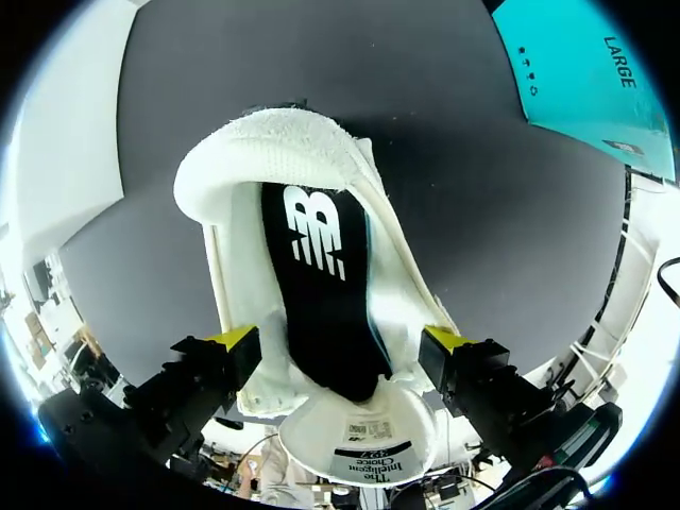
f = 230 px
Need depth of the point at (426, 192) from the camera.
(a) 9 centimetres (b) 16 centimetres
(b) 16 centimetres
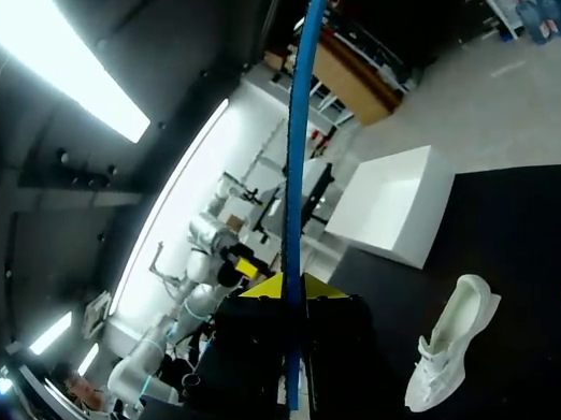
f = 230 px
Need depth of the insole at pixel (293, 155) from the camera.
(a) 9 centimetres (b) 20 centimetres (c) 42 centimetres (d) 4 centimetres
(a) 9 centimetres
